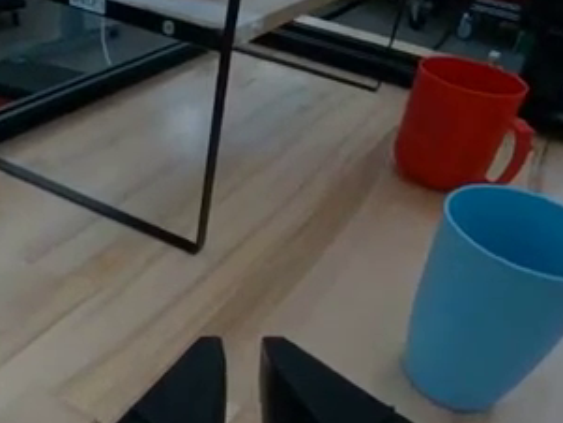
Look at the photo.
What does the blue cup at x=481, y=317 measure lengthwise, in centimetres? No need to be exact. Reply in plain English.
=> Based on the photo, the length of the blue cup at x=481, y=317 is estimated at 11 centimetres.
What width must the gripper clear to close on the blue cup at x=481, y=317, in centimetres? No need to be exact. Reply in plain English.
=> A gripper closing on the blue cup at x=481, y=317 needs an opening of about 7 centimetres.
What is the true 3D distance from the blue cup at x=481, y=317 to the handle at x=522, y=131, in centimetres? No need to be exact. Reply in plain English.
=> Straight-line distance, the blue cup at x=481, y=317 to the handle at x=522, y=131: 24 centimetres.
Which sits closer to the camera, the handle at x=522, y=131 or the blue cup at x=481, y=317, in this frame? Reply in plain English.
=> Of the handle at x=522, y=131 and the blue cup at x=481, y=317, the one in front from the camera's view is the blue cup.
